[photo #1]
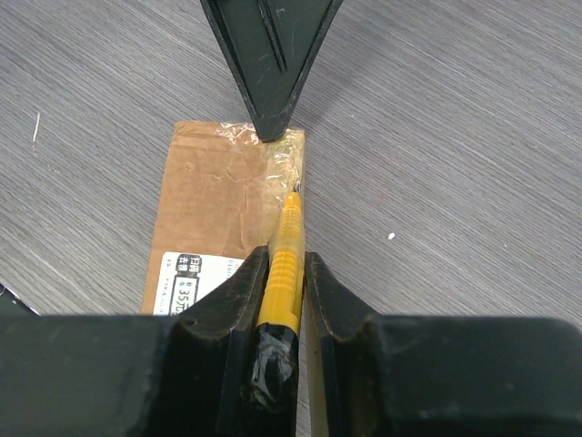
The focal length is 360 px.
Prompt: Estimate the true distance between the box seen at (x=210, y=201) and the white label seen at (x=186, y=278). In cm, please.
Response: around 4cm

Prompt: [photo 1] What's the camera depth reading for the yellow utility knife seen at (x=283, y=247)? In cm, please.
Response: around 12cm

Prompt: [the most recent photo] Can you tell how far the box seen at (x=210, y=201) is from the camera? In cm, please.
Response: around 18cm

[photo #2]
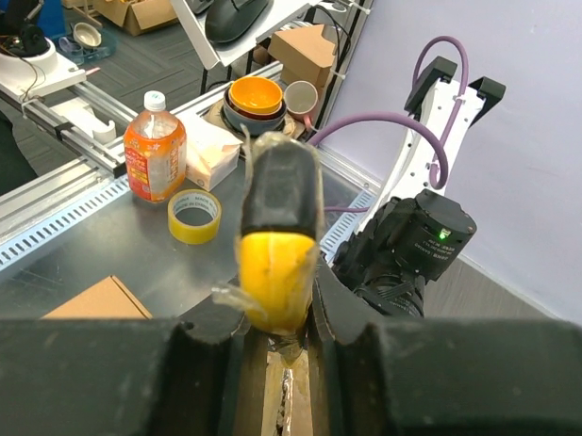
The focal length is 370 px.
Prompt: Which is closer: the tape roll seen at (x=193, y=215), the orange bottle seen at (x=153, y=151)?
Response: the orange bottle

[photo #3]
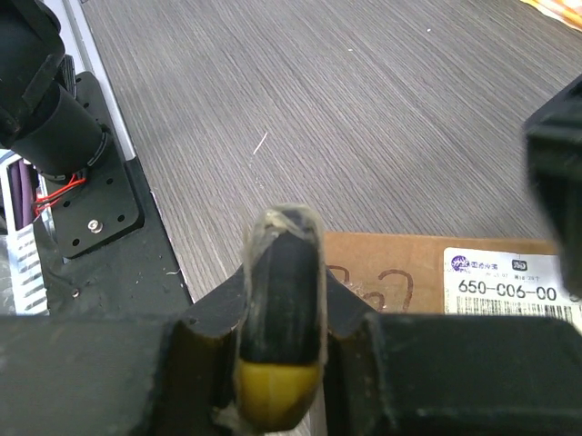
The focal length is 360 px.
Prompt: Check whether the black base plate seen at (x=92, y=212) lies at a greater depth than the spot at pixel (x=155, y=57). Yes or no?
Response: no

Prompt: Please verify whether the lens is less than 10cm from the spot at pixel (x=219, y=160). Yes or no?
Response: no

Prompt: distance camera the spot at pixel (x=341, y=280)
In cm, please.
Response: around 17cm

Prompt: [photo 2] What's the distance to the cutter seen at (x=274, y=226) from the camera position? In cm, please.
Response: around 7cm

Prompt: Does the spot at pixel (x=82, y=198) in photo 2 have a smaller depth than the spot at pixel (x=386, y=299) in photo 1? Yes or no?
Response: no

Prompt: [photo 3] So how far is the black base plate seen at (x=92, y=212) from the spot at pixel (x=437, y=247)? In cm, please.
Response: around 26cm

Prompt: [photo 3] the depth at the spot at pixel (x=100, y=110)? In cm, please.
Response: around 34cm

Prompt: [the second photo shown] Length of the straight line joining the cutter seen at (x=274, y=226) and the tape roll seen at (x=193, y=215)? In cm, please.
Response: around 63cm

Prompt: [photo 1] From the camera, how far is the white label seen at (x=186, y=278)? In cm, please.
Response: around 17cm

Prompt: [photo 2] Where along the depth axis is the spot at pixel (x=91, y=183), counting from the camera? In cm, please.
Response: around 68cm

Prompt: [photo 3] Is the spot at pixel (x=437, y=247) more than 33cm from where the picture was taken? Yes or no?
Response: no

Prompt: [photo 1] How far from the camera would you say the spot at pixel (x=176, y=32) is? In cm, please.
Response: around 29cm

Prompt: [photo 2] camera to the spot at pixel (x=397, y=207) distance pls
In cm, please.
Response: around 32cm

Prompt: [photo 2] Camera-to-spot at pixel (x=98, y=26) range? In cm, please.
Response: around 237cm

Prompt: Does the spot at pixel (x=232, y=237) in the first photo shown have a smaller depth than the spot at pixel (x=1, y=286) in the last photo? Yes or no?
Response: yes

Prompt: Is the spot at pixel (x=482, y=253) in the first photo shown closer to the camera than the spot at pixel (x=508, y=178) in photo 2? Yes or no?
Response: yes

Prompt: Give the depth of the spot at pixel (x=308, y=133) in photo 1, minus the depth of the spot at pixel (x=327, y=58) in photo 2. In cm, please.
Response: -63cm

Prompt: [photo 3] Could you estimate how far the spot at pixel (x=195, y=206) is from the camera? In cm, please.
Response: around 29cm

